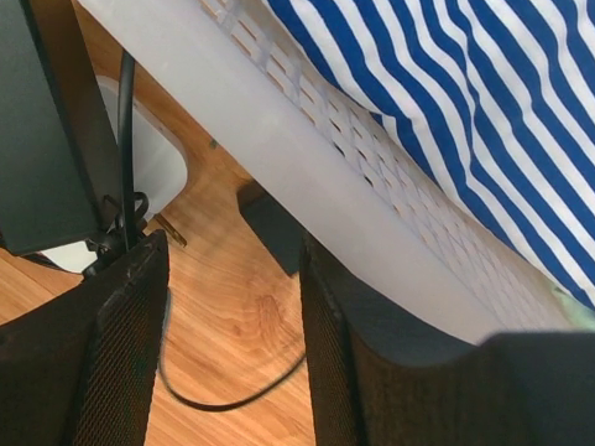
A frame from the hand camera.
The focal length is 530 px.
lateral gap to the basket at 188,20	left by 0.3 inches
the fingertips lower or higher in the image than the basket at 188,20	lower
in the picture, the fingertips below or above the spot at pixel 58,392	above
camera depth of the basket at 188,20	4.0 inches
